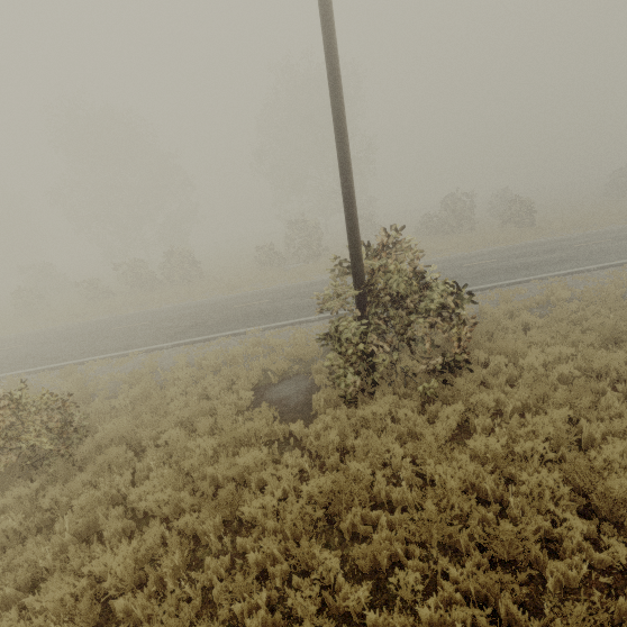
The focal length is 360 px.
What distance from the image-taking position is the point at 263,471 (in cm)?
628

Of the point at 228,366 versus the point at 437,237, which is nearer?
the point at 228,366

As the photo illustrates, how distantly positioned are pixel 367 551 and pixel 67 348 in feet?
51.7

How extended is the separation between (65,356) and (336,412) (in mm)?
12574

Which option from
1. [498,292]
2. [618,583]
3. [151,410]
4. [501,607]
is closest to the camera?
[501,607]

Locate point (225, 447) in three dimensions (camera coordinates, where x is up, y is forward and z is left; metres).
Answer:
(-2.76, 7.28, 1.80)

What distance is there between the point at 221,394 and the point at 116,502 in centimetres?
343

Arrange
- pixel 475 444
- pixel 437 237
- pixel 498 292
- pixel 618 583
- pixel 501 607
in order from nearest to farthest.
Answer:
pixel 501 607, pixel 618 583, pixel 475 444, pixel 498 292, pixel 437 237

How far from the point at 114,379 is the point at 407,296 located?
984 cm

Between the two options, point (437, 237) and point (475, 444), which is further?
point (437, 237)

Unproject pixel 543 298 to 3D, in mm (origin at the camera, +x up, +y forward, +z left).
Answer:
(490, 11974, -7750)

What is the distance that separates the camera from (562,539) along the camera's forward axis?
4.37 meters

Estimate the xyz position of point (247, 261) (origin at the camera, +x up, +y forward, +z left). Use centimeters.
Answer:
(481, 3396, 611)

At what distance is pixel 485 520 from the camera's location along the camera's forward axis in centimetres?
485

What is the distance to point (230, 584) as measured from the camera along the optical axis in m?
4.48

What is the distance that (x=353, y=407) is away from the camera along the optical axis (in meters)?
7.65

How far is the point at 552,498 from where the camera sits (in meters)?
5.01

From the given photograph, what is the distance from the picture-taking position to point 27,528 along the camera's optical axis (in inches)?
240

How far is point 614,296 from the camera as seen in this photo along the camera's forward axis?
10570 millimetres

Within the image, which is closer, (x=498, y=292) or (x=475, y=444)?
(x=475, y=444)
